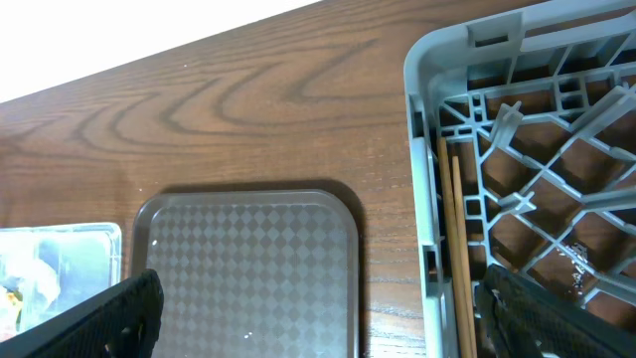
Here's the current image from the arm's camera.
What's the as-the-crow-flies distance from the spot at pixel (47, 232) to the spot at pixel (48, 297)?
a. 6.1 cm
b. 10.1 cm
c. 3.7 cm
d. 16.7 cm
b
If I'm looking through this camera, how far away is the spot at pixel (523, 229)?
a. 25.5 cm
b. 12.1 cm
a
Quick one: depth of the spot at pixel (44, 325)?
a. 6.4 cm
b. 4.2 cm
a
